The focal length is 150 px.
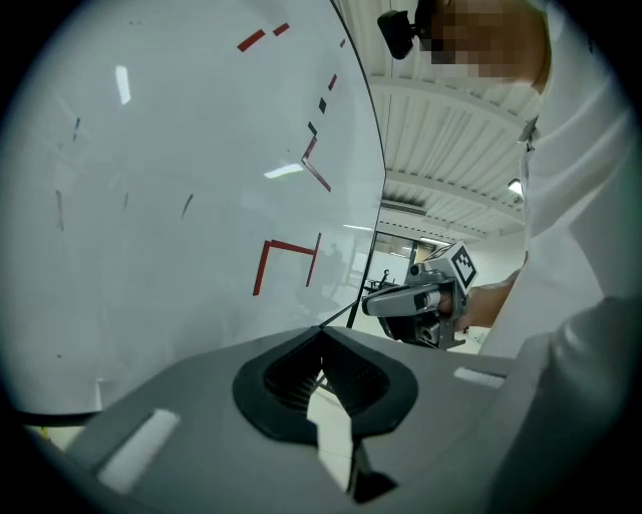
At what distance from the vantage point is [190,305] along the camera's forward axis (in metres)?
0.12

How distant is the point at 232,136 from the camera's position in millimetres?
119

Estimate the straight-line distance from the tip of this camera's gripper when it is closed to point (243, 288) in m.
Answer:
0.13

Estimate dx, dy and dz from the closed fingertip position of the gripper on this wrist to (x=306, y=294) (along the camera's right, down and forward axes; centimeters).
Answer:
(-4.4, 3.6, 22.4)

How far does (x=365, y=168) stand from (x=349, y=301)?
0.60 metres

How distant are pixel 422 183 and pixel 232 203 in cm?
305.8

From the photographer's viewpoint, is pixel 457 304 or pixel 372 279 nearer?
pixel 457 304

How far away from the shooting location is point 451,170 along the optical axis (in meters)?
1.76

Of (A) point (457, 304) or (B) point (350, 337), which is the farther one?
(A) point (457, 304)

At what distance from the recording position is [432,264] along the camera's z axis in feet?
0.69

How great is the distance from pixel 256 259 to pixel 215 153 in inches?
5.27

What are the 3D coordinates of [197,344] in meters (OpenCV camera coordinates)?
(-0.146, 0.105, 0.131)

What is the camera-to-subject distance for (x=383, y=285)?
4.32m

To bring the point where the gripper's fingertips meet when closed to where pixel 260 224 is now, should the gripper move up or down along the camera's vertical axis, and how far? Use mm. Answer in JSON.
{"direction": "up", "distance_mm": 93}

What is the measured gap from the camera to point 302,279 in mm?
307

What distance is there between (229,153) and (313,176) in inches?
6.38

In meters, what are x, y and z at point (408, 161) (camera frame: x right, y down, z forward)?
(1.376, -1.502, 1.997)

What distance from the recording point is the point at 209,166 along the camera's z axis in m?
0.11

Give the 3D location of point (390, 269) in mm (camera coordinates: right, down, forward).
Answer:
(2289, 486, 4811)

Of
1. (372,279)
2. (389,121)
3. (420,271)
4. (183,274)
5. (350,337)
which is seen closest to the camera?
(350,337)

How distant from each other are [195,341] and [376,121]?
2.982ft

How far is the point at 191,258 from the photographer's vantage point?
119 mm

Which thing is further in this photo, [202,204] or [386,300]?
[386,300]

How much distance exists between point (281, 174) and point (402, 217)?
432.4 centimetres

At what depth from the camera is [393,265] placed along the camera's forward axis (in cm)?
480.7

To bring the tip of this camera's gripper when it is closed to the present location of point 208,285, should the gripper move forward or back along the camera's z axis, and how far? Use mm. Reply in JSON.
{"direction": "forward", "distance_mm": 29}

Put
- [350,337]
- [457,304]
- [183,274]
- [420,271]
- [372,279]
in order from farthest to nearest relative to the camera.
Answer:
[372,279] → [420,271] → [457,304] → [183,274] → [350,337]
